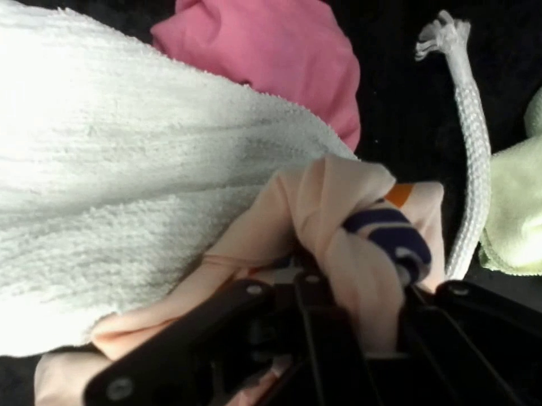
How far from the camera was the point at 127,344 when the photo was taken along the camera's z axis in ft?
0.515

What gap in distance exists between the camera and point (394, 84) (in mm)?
253

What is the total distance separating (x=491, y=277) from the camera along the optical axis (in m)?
0.315

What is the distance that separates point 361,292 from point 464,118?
182 mm

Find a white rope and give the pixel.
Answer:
(473, 141)

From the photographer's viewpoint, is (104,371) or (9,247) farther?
(9,247)

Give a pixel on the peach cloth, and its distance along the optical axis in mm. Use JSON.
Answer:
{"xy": [323, 197], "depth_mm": 142}

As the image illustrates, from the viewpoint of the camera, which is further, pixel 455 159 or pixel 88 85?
pixel 455 159

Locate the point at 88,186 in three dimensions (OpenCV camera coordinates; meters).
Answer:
(-0.079, -0.007, 0.176)

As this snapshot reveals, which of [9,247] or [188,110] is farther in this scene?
[188,110]

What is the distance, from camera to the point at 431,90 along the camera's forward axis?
10.17 inches

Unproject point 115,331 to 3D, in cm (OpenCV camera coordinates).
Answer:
(-6.0, 4.9, 15.6)

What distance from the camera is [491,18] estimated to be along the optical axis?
25.0 cm

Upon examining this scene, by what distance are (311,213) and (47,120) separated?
12.3cm

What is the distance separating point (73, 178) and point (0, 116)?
0.042m

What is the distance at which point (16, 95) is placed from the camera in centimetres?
17.5

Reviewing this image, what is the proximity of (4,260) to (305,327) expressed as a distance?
0.420ft

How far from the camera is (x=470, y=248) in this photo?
28.3 centimetres

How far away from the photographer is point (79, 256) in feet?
0.523
